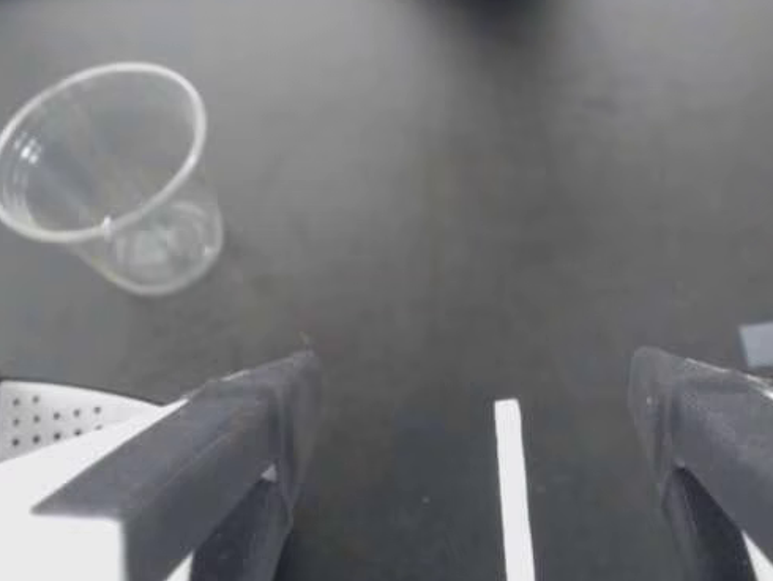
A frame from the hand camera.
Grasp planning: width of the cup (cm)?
I'd say 9.4cm.
